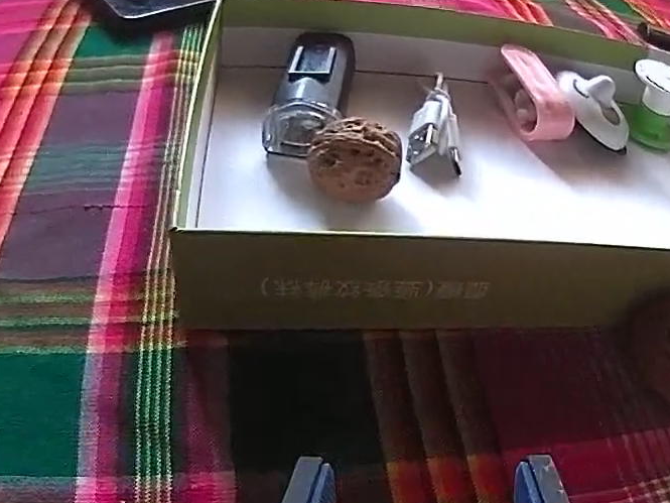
Mirror the photo across its vertical centre line. From the green-and-white spool, which way is the walnut now, left or right? Format: JSON Answer: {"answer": "right"}
In which direction, right or left, would the pink clip travel across the frame if it were brought toward the middle? Format: JSON Answer: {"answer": "left"}
If the dark gadget and the USB plug exchange spots in this image, where does the USB plug sit relative to the dark gadget, right or left? Format: JSON Answer: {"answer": "left"}
If the camera rolled a full turn around its lens axis, which side of the image would the pink clip be on, left or right? Format: JSON Answer: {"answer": "right"}
From the camera's view, which side of the dark gadget should you push, right or left, to slide it toward the green-and-white spool? Format: JSON Answer: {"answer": "left"}
